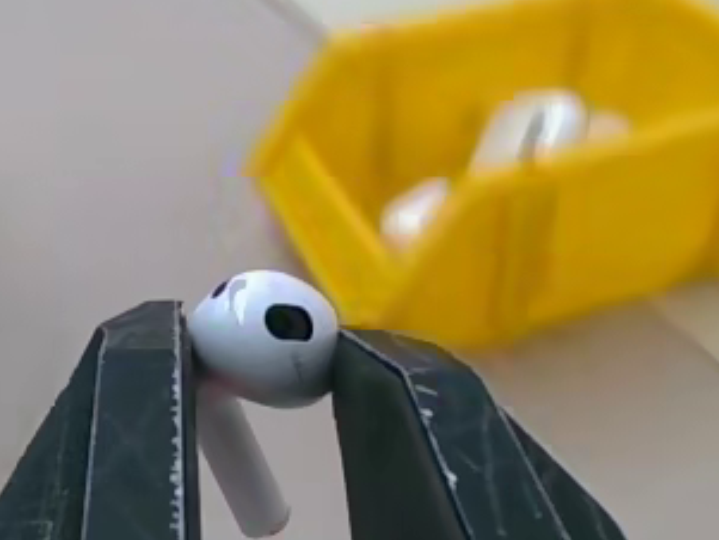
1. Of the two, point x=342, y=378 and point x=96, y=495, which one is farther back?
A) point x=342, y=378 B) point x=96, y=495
A
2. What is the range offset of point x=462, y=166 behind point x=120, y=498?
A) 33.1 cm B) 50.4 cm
A
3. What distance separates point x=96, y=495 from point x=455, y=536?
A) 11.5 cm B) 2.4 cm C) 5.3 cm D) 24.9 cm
B
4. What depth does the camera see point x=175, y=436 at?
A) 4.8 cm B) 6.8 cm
B
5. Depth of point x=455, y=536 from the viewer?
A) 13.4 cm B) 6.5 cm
B
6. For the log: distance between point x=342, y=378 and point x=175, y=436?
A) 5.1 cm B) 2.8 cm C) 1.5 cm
B
